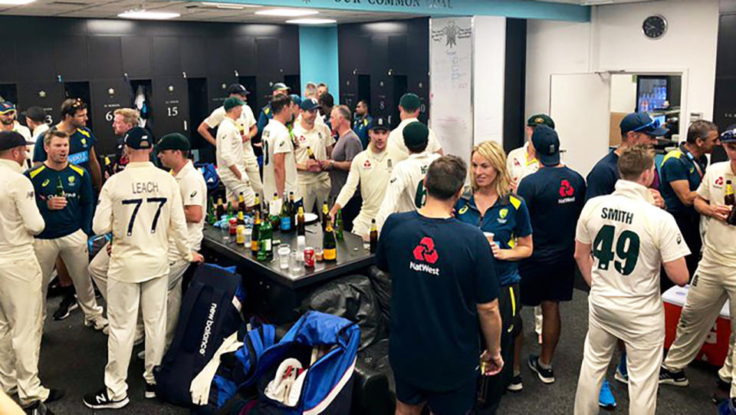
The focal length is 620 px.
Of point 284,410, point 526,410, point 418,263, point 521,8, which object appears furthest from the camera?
point 521,8

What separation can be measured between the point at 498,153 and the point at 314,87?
22.9ft

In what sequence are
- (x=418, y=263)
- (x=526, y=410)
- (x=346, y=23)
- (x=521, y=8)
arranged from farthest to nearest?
(x=346, y=23), (x=521, y=8), (x=526, y=410), (x=418, y=263)

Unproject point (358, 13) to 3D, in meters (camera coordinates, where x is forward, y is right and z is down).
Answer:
(8.56, -0.13, -2.69)

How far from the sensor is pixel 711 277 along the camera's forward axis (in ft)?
12.3

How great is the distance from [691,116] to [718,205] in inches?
181

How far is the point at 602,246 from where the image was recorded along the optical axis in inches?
121

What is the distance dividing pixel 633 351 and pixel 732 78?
17.3 ft

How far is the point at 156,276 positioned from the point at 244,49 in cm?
688

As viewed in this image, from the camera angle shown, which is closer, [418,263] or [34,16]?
[418,263]

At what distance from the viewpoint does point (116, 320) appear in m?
3.99

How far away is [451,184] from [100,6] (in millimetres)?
6179

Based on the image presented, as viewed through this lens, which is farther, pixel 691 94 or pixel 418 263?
pixel 691 94

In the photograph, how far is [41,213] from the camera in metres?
4.55

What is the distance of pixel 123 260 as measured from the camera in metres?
3.88

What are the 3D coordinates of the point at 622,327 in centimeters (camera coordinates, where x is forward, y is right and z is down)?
(304, 126, 59)

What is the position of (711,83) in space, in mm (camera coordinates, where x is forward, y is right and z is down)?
(7617, 4234, -1523)

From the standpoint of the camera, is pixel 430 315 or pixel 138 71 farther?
pixel 138 71

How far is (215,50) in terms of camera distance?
983 centimetres

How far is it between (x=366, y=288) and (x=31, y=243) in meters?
2.18

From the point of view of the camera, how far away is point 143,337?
485cm

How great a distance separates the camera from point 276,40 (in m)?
10.5

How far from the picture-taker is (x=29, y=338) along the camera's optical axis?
12.9ft
